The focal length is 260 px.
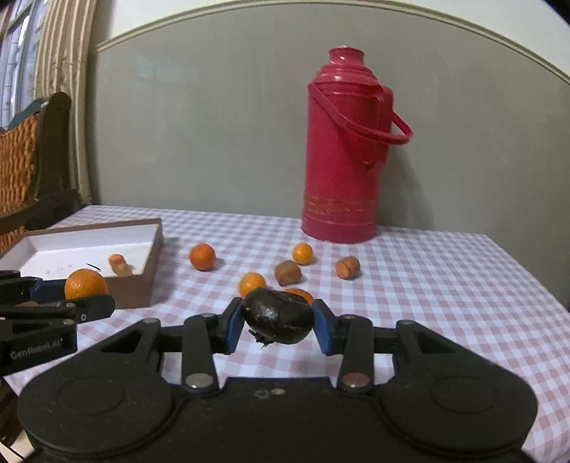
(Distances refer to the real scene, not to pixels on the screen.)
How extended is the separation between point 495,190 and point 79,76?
1.262 metres

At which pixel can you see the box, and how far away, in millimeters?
[134,292], 274 millimeters

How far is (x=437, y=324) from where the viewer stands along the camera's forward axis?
261mm

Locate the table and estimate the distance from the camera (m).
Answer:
(445,285), 0.338 m

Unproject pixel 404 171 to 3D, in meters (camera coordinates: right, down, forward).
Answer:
(0.289, -0.158, 0.547)

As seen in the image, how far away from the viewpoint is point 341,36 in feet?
1.509

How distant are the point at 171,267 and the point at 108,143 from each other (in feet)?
1.915

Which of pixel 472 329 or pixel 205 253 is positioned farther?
pixel 205 253

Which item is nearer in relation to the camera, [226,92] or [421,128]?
[421,128]

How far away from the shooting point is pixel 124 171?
69.4 centimetres

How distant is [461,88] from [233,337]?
2.260 ft

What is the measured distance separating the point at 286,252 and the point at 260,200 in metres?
0.241

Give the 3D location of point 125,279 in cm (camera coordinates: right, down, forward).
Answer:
(-17.5, 4.4, 26.5)

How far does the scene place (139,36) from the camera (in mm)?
527

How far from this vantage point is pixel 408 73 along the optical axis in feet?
1.509

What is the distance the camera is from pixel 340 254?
43.6cm

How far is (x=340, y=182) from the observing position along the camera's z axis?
44.6 cm

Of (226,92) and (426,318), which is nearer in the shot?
(426,318)

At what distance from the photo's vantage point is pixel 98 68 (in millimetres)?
580
